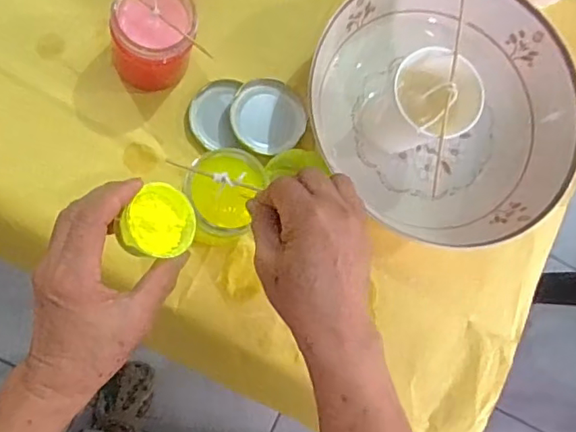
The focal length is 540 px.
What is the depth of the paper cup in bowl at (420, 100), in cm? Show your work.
Endpoints: (357, 112), (482, 111)
Physical size ≈ 10.4 cm
Apparent size = √((482 − 357)² + (112 − 111)²) = 125 px
Distance = focal length × physical size ÷ apparent size = 540 × 10.4 ÷ 125 = 44.9 cm
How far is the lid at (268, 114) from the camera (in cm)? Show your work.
Endpoints: (268, 79), (268, 157)
Physical size ≈ 7.1 cm
Apparent size = 157 − 79 = 78 px
Distance = focal length × physical size ÷ apparent size = 540 × 7.1 ÷ 78 = 49.2 cm
